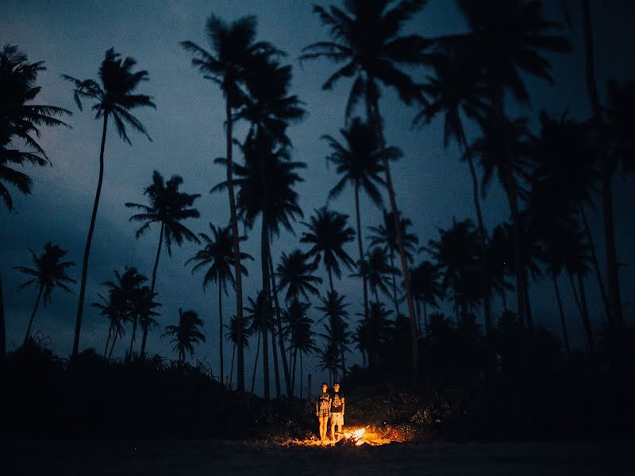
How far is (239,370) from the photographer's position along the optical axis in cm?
1520

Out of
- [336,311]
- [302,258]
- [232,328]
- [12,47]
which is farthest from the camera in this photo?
[232,328]

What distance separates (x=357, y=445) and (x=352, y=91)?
15101mm

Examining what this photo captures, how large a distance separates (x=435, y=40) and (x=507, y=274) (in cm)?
2447

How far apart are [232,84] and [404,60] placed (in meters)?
8.30

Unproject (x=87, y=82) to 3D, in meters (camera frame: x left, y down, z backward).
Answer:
(11.94, -8.11, -18.44)

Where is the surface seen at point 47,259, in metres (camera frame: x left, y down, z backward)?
(24.48, 1.91, -32.23)

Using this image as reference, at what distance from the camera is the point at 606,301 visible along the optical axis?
2384cm

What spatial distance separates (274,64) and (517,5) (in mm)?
12255

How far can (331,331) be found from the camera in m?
44.7

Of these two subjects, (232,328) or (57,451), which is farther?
(232,328)

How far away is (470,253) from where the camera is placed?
103 feet

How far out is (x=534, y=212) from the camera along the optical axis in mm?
23735

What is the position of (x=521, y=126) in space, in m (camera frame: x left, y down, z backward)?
(-12.08, -6.59, -20.29)

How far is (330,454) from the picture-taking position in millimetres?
7779

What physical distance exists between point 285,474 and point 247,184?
1873 centimetres

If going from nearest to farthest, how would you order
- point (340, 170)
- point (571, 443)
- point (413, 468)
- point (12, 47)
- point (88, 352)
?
1. point (413, 468)
2. point (571, 443)
3. point (88, 352)
4. point (12, 47)
5. point (340, 170)

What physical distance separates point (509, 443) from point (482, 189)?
55.8ft

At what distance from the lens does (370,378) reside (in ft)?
64.6

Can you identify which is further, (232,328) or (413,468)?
(232,328)

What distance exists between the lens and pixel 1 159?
1734cm

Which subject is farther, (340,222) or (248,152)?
(340,222)

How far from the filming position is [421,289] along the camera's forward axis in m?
37.0
